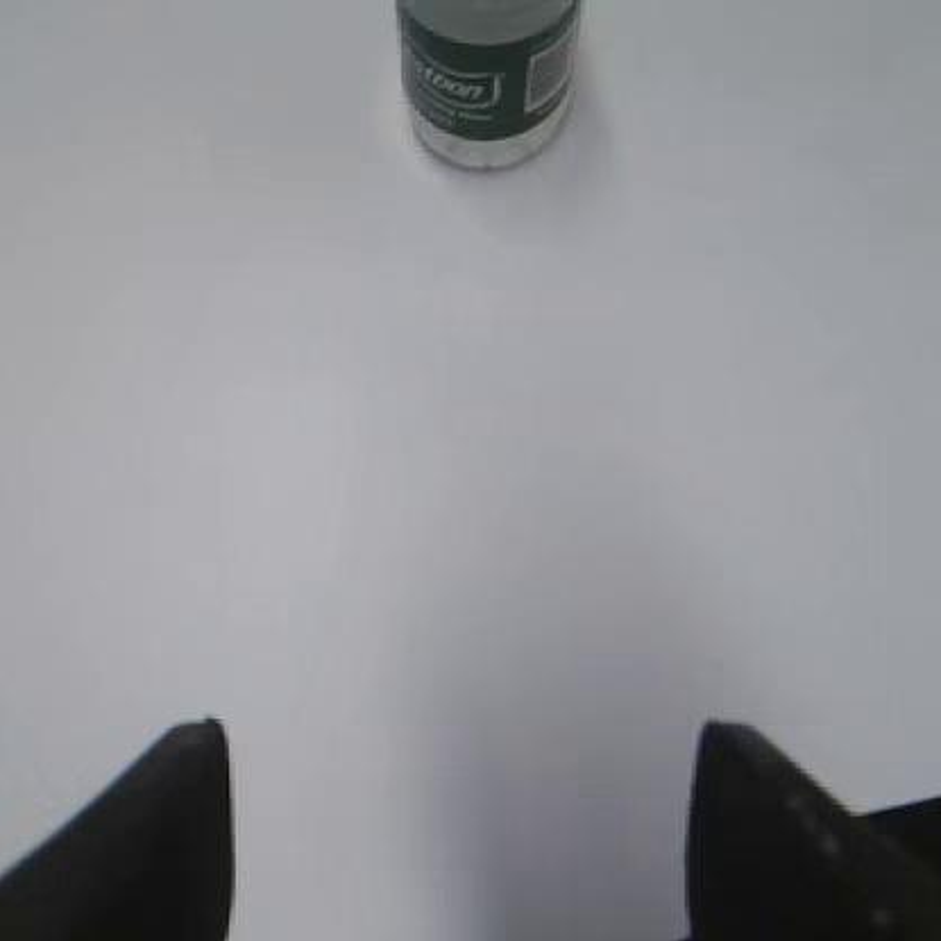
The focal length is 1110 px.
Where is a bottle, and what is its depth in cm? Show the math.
Position in the image: (486, 62)
Opposite edges: (404, 85), (568, 85)
Size in the image = 568 - 404 = 164 px
True size: about 5.2 cm
Distance from the camera = focal length * true size / size in the image = 1110 * 5.2 / 164 = 35.2 cm
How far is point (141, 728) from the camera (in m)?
0.362
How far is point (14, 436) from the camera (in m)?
0.382
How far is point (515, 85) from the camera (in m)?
0.343
